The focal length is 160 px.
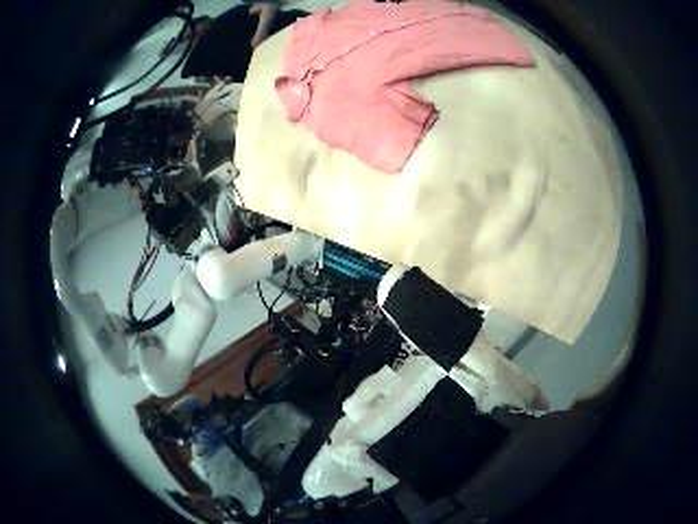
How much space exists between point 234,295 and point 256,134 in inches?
20.70

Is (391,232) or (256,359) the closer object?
(391,232)

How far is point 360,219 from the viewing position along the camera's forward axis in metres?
0.346

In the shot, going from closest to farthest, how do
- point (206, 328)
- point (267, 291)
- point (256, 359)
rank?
point (206, 328)
point (256, 359)
point (267, 291)

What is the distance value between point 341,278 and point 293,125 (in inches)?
18.07

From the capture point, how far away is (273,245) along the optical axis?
397 mm

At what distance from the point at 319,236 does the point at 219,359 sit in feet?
5.032

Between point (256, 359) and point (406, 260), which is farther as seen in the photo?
point (256, 359)

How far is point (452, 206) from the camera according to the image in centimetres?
23.9

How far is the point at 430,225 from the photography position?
0.271 m

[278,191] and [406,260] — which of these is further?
[278,191]

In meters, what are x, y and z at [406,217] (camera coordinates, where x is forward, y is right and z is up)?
(0.291, 0.118, 0.075)

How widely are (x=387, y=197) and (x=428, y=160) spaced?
0.333ft

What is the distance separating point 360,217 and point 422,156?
16.9 cm

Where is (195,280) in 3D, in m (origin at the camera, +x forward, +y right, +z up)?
(0.277, -0.321, -0.049)

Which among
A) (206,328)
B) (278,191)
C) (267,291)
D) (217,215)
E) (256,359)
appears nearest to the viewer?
(206,328)

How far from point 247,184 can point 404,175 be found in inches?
22.59

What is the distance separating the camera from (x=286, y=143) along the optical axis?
1.251 ft

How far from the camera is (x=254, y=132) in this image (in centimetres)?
44.0

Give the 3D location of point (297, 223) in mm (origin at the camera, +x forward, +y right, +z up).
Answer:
(459, -132, 98)

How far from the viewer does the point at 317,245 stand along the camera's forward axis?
19.25 inches

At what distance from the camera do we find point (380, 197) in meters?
0.306

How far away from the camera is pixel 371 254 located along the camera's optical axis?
35.9 cm
